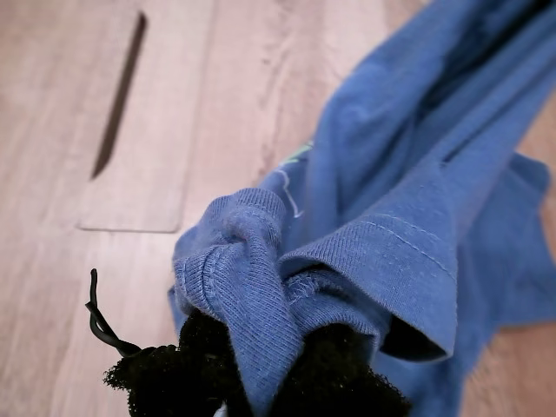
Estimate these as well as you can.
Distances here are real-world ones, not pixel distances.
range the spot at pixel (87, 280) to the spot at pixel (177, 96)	184 millimeters
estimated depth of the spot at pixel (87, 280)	237 millimeters
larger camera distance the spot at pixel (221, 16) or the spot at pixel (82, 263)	the spot at pixel (221, 16)
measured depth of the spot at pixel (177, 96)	296 millimeters
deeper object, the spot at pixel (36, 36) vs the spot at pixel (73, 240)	the spot at pixel (36, 36)
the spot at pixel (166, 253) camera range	247 millimeters
